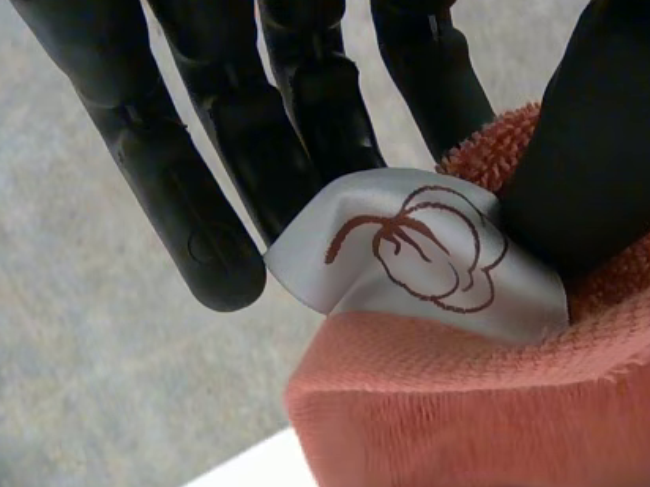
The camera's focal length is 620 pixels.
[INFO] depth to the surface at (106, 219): 23 inches
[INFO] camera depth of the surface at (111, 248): 23 inches
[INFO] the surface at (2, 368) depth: 23 inches
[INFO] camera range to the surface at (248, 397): 23 inches
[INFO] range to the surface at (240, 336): 23 inches
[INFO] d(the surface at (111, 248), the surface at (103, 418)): 6 inches
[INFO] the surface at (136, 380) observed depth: 23 inches
